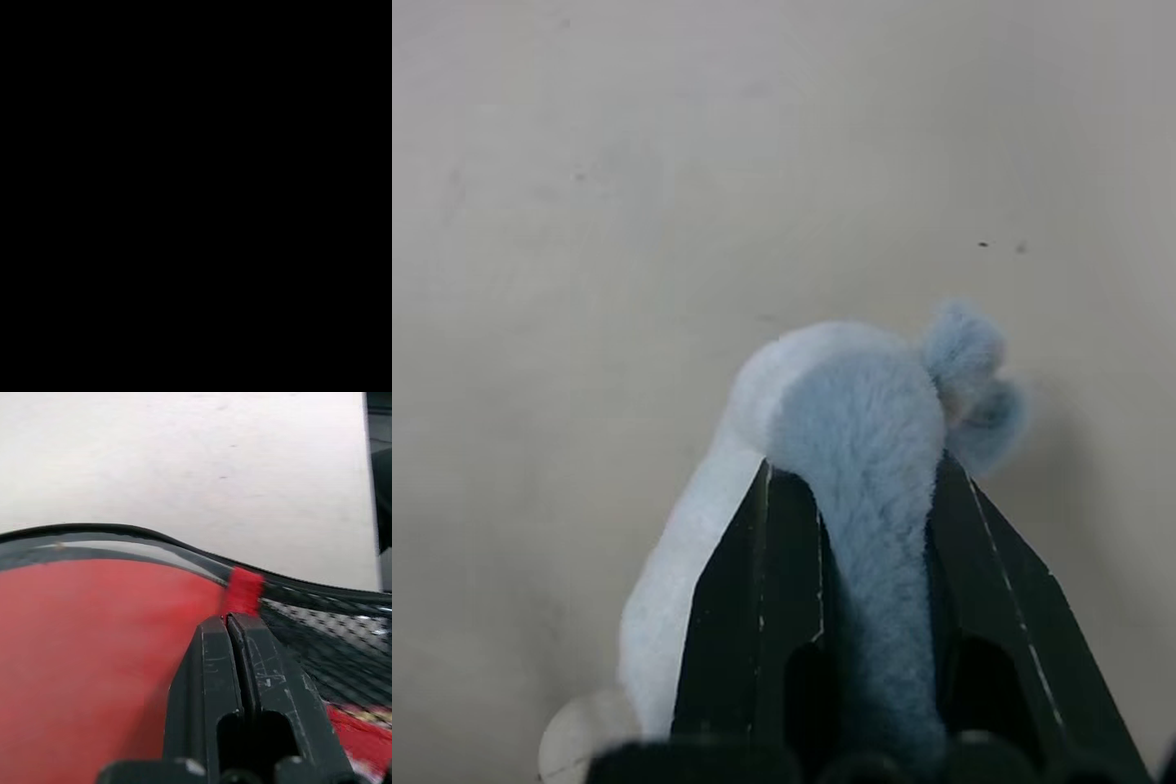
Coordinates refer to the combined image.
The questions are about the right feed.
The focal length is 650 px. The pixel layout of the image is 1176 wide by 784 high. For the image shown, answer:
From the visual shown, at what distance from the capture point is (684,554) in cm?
9.3

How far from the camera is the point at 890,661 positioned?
0.065 metres

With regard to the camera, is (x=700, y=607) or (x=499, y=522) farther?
(x=499, y=522)

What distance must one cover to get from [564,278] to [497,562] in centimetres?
7.4

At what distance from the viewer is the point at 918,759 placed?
0.062 m

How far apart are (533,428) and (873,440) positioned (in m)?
0.108

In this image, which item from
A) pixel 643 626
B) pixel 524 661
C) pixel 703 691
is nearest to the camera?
pixel 703 691

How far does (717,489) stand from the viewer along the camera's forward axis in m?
0.095

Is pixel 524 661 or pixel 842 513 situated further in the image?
pixel 524 661

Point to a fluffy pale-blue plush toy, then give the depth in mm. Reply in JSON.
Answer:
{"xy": [853, 491], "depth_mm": 71}

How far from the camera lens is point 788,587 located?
0.203ft

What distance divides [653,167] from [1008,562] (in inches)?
6.04

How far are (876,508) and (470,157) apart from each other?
0.174 m

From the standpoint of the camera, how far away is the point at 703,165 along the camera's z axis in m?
0.181

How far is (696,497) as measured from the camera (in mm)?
102

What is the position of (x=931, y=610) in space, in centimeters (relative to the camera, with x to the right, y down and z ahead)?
(1.5, 2.2, 6.5)

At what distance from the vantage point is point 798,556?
0.213ft

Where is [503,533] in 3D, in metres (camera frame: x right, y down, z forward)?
(-0.064, 0.033, 0.147)
